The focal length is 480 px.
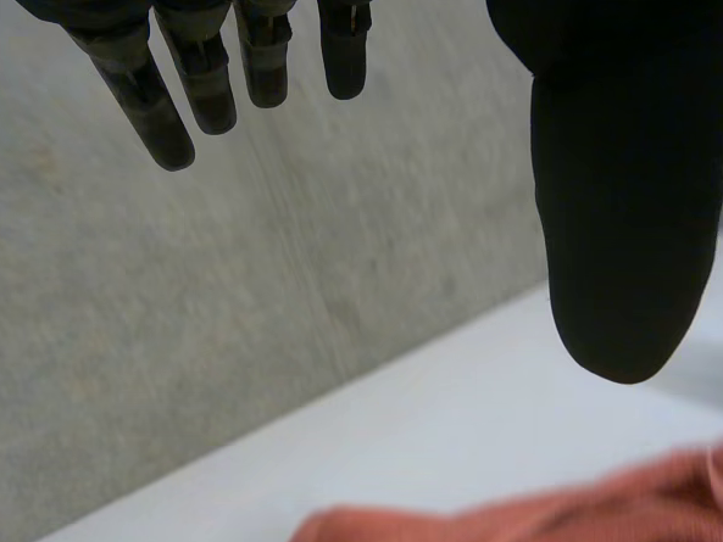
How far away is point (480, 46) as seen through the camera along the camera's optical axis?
77.3cm

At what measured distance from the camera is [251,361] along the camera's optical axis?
0.648 metres

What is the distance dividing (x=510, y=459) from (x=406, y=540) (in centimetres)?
15.9

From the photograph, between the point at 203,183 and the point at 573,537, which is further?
the point at 203,183

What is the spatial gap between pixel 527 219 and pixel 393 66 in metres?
0.341

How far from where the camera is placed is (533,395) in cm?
51.5

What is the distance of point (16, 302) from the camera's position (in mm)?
541

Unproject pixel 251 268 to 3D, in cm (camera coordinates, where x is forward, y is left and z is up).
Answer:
(64.4, 14.7, 0.3)

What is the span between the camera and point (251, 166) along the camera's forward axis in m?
0.638

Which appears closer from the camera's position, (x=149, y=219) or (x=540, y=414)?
(x=540, y=414)

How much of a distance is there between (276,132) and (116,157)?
0.661 ft

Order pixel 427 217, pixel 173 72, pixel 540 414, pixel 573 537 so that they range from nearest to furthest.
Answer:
pixel 573 537 → pixel 540 414 → pixel 173 72 → pixel 427 217

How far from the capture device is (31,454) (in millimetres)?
553

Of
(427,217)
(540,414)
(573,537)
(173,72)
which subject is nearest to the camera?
(573,537)

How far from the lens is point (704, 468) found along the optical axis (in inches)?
10.45

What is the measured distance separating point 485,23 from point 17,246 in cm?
74.0

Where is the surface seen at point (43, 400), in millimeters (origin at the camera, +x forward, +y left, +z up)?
(555, 374, -152)

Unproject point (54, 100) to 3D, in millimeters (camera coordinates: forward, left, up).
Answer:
(547, 354, 197)

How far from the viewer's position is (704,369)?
18.26 inches

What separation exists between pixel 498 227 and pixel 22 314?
0.680m

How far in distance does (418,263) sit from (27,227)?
514mm

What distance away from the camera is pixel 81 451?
1.877 feet
